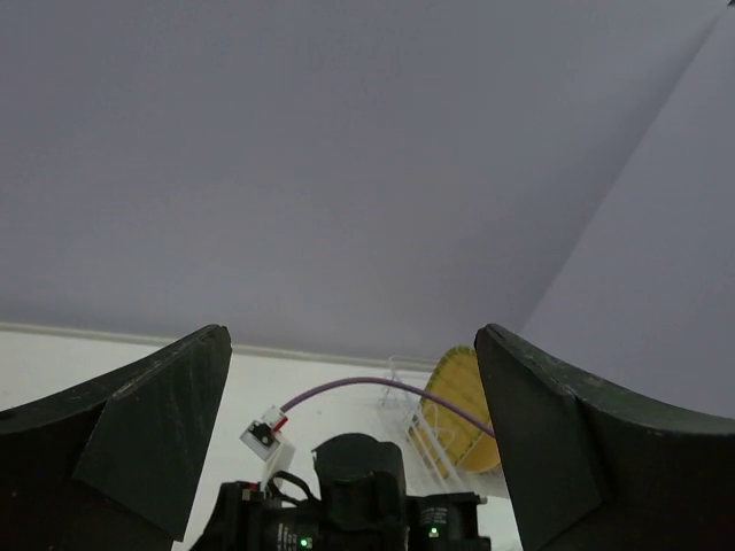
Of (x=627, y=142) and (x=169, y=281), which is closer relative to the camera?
(x=169, y=281)

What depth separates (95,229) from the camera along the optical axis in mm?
684

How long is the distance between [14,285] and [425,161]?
27.55 inches

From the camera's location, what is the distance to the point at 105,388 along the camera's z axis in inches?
3.56

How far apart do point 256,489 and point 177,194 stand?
0.480 m

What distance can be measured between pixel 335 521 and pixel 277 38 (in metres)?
0.606

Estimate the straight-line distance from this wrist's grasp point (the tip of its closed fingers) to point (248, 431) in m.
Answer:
0.333

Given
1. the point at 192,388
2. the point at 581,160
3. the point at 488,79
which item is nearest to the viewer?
the point at 192,388

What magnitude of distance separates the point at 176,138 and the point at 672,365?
3.105 ft

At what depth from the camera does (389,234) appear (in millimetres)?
874

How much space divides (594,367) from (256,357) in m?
0.716

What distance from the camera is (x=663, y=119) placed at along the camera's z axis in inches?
36.36

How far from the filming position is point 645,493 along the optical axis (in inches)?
2.35

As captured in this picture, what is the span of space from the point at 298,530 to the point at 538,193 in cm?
80.2

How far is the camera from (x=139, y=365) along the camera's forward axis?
0.106 meters

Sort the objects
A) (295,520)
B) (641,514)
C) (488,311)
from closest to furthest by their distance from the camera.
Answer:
(641,514), (295,520), (488,311)

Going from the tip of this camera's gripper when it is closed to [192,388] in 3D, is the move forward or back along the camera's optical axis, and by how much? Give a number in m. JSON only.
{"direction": "back", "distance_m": 0.030}

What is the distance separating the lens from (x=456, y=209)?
894 mm

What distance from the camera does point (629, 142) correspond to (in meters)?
0.949

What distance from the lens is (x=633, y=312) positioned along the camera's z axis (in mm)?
919

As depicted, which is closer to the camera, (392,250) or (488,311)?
(392,250)

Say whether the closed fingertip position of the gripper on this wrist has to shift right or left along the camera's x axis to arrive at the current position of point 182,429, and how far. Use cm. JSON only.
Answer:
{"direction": "left", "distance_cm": 4.2}

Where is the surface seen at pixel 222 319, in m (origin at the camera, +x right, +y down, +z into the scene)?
(-0.281, 0.071, 0.850)

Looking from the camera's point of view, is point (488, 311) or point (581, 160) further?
point (488, 311)

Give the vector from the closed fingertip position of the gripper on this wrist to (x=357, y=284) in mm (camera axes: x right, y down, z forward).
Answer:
(-21, -13, 764)

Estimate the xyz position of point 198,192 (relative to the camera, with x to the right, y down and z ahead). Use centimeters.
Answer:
(-27.3, -14.2, 70.7)

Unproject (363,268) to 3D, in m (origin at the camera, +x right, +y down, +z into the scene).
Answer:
(-0.015, -0.029, 0.896)
